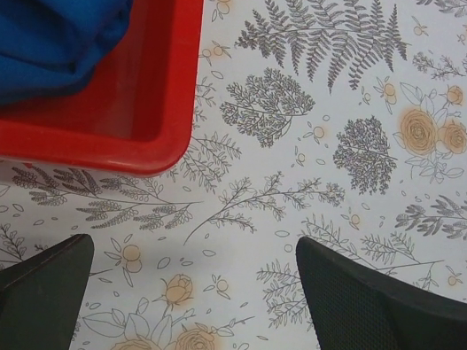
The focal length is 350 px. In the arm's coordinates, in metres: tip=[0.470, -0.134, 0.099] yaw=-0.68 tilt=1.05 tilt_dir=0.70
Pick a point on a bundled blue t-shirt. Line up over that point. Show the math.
Bundled blue t-shirt: pixel (17, 32)
Going straight down, the gripper lands at: (157, 246)
Gap right in the image ~ -0.077 m
Gap up in the image ~ 0.090 m
Image right, in the arm's axes = (cos(yaw), sin(yaw)) = (cos(-0.68), sin(-0.68)) = (0.778, -0.629)
Image up, in the arm's axes = (-sin(yaw), cos(yaw)) = (0.629, 0.778)
Move = gap right * image right + gap up * image up = -0.077 * (0.778, -0.629) + 0.090 * (0.629, 0.778) = (-0.003, 0.118) m
Target = tip + move = (0.470, -0.134) + (-0.003, 0.118) = (0.467, -0.016) m
Distance to move = sqrt((-0.003)**2 + 0.118**2) = 0.118 m
Lined up before moving (within 0.02 m)? 0.118 >= 0.02, so no
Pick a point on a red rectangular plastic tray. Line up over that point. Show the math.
Red rectangular plastic tray: pixel (159, 103)
Going straight down, the gripper lands at: (157, 246)
Gap right in the image ~ -0.015 m
Gap up in the image ~ 0.062 m
Image right, in the arm's axes = (cos(yaw), sin(yaw)) = (cos(-0.68), sin(-0.68)) = (0.778, -0.629)
Image up, in the arm's axes = (-sin(yaw), cos(yaw)) = (0.629, 0.778)
Move = gap right * image right + gap up * image up = -0.015 * (0.778, -0.629) + 0.062 * (0.629, 0.778) = (0.027, 0.058) m
Target = tip + move = (0.470, -0.134) + (0.027, 0.058) = (0.497, -0.076) m
Distance to move = sqrt(0.027**2 + 0.058**2) = 0.064 m
Lined up before moving (within 0.02 m)? 0.064 >= 0.02, so no
